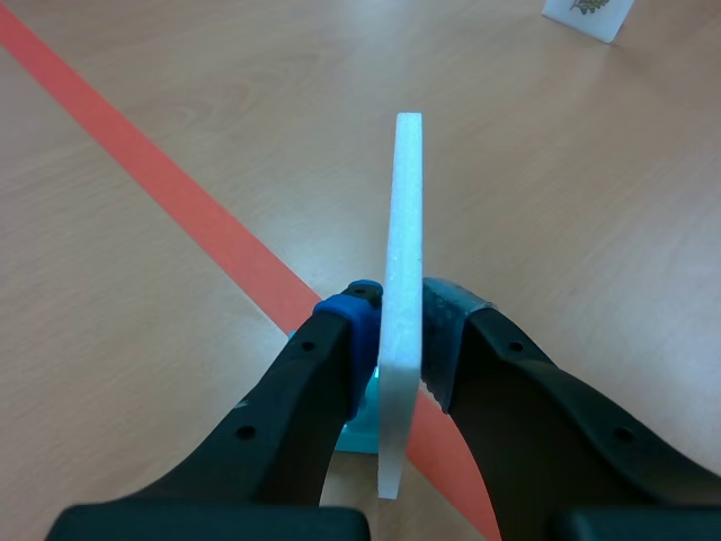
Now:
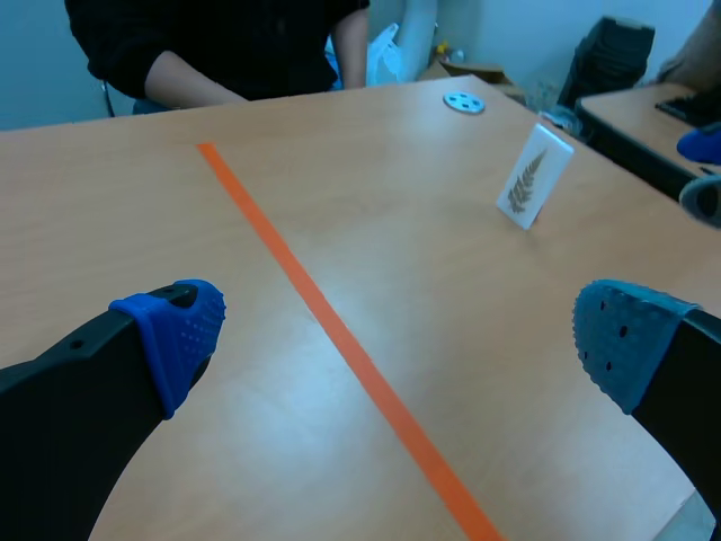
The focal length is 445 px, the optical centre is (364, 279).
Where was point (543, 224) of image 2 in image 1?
[634, 28]
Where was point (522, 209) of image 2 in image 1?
[599, 4]
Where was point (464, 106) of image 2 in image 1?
out of view
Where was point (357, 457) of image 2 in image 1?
out of view
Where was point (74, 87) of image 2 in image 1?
out of view
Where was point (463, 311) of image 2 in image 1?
[567, 218]
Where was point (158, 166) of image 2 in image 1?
out of view
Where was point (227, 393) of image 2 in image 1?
out of view
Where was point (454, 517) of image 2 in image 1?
out of view
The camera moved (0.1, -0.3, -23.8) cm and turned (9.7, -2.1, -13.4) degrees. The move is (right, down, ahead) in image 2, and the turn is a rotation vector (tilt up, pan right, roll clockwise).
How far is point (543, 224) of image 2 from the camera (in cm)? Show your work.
Same point in image 1: (634, 28)
Lens distortion: small
Corrected for the turn = (634, 28) rotated by (-9.7, 2.1, 13.4) degrees = (679, 180)
Shift in x = 679 - 543 = 136 px
Pixels from centre = 679 - 364 = 315 px
Depth = (focal length * move right - pixels from centre * move ahead) / shift = (445 * 0.1 - 315 * (-23.8)) / 136 = (44.5 - (-7497)) / 136 = 7541.5 / 136 = 55.5 cm
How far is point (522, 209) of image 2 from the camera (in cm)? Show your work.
Same point in image 1: (599, 4)
Lens distortion: small
Corrected for the turn = (599, 4) rotated by (-9.7, 2.1, 13.4) degrees = (648, 152)
Shift in x = 648 - 522 = 126 px
Pixels from centre = 648 - 364 = 284 px
Depth = (focal length * move right - pixels from centre * move ahead) / shift = (445 * 0.1 - 284 * (-23.8)) / 126 = (44.5 - (-6759.2)) / 126 = 6803.7 / 126 = 54.0 cm
